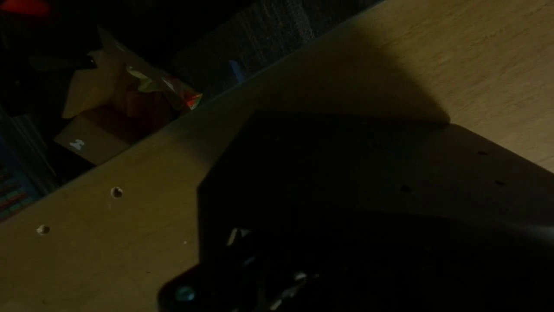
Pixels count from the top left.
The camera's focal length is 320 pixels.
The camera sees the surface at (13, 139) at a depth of 46in.
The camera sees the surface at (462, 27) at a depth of 8in.
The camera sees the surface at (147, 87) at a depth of 43in.
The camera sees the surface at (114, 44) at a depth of 34in.
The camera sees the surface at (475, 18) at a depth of 8in.
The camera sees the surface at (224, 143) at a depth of 9in.
